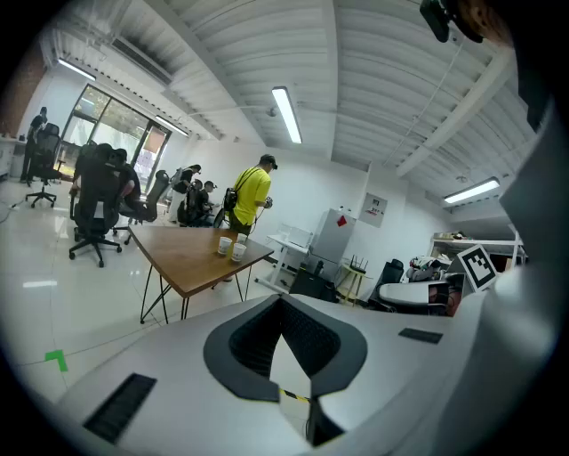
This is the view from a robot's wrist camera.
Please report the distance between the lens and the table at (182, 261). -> approx. 1.7 ft
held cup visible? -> no
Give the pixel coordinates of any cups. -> (237, 251)
